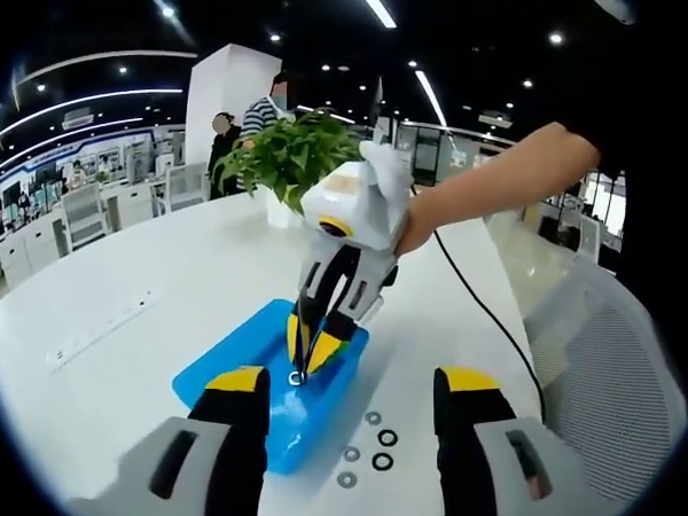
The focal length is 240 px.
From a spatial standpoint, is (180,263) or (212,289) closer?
(212,289)

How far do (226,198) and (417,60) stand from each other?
378.6 cm

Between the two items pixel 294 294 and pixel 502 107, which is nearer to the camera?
pixel 294 294

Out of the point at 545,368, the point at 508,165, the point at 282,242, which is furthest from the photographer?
the point at 282,242

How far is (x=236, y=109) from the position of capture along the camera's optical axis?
2519 mm

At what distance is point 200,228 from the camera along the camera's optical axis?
64.7 centimetres

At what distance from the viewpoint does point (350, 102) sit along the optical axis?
449.3 cm

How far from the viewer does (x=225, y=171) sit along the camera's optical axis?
52.6 centimetres

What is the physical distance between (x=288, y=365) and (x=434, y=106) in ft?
18.616

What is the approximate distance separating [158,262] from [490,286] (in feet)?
2.433

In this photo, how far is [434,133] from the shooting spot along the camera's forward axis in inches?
199.43

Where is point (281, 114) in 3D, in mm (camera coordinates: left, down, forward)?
(348, -794, 1138)

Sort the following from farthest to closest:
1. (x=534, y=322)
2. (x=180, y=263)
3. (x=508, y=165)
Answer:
(x=180, y=263), (x=534, y=322), (x=508, y=165)

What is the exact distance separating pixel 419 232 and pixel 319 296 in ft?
0.373

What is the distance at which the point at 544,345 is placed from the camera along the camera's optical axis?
28.2 cm

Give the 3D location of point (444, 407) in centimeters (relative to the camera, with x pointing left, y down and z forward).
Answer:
(-3.9, 5.8, 7.5)

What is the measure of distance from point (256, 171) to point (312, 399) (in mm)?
520

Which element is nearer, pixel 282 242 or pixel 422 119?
pixel 282 242

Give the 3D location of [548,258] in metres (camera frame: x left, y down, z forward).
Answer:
(-3.431, -0.005, 2.998)

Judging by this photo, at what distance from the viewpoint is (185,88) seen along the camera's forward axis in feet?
10.024

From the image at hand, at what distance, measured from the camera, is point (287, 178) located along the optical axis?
56.6 centimetres

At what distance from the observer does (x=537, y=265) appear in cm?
269.4

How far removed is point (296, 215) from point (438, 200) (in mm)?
502
